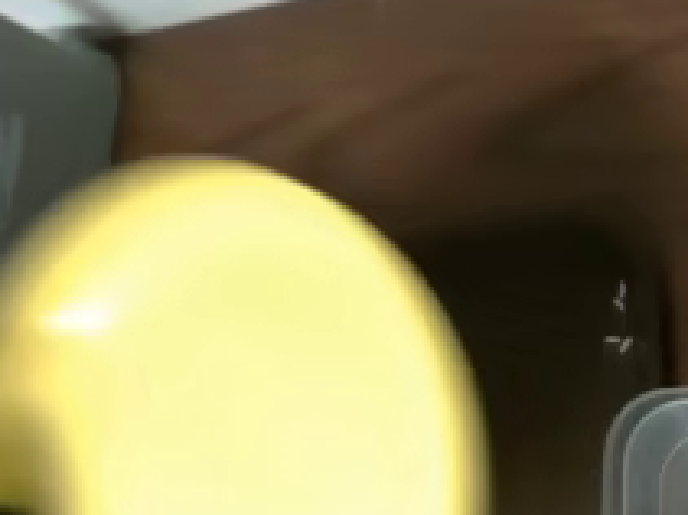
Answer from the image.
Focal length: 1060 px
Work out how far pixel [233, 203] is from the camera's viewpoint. 31.4 centimetres.
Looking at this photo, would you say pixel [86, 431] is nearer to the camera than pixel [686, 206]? Yep.
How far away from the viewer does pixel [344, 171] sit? 53.8 centimetres.
